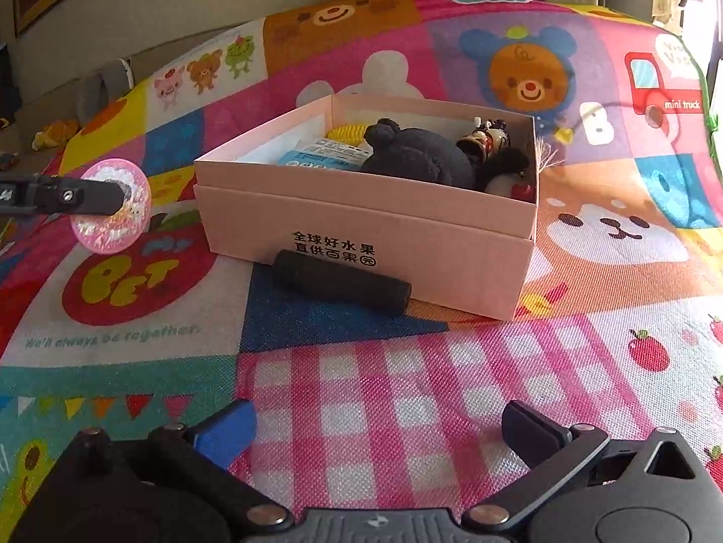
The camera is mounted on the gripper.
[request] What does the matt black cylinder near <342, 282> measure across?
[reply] 2.1 centimetres
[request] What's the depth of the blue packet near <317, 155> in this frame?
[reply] 24.6 centimetres
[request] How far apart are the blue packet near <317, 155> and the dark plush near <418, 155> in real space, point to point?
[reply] 8.3 centimetres
